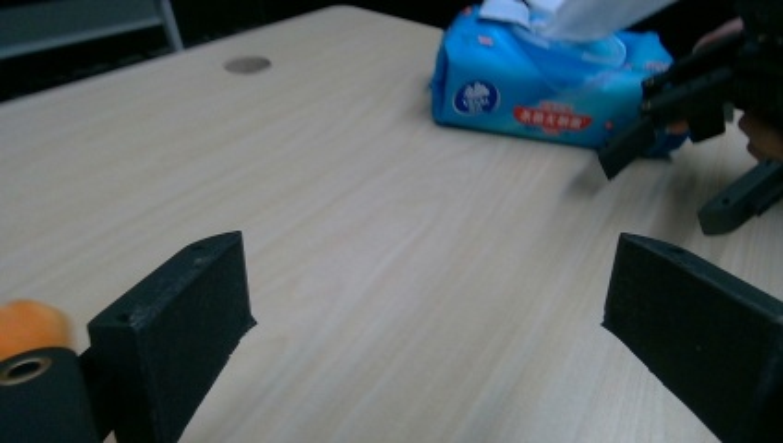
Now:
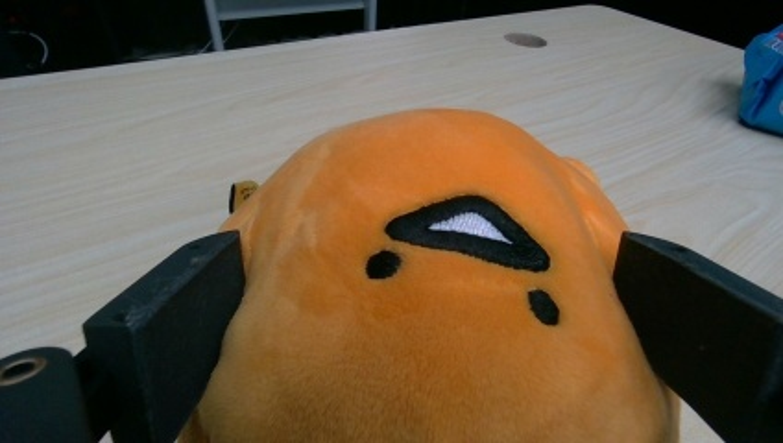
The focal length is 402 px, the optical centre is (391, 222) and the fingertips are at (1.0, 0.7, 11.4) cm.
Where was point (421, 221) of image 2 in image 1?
out of view
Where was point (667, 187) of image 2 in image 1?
[341, 222]
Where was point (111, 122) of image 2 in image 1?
out of view
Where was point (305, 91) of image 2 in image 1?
out of view
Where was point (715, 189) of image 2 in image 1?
[389, 210]
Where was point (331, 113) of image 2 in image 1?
out of view
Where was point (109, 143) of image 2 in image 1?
out of view
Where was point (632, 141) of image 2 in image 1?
[322, 171]
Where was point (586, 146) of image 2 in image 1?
[274, 189]
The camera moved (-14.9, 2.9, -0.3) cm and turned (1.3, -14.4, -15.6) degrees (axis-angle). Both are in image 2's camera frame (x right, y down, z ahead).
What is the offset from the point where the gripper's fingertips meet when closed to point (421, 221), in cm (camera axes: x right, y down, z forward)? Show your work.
In image 1: out of view, so can't triangulate
Depth by eye ≈ 7.5 cm
Right of the camera = (x − centre x) × depth ÷ focal length = (421 − 391) × 7.5 ÷ 402 = 0.6 cm
Down from the camera = (y − centre y) × depth ÷ focal length = (221 − 222) × 7.5 ÷ 402 = 0.0 cm
From the fingertips = (right, down, depth) − fingertips = (0.6, 0.0, 7.5) − (1.0, 0.7, 11.4) = (-0.4, -0.7, -3.9) cm
Is that point where the fingertips would close? no
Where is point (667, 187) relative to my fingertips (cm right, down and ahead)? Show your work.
In image 1: (341, 222)
Lens distortion: small
Without the rotation = (341, 222) rotated by (-1.3, 14.4, 15.6) degrees = (442, 231)
Shift in x = 442 − 667 = -225 px
Pixels from centre = 442 − 391 = 51 px
Depth = (focal length × move right − pixels from centre × move ahead) ÷ shift = (402 × (-14.9) − 51 × (-0.3)) ÷ (-225) = (-5989.8 − (-15.3)) ÷ (-225) = -5974.5 ÷ (-225) = 26.6 cm
Right of the camera ≈ 18.5 cm
Down from the camera ≈ -2.3 cm
From the fingertips = (right, down, depth) − fingertips = (18.5, -2.3, 26.6) − (1.0, 0.7, 11.4) = (17.5, -3.0, 15.2) cm
Is that point where the fingertips would close? no
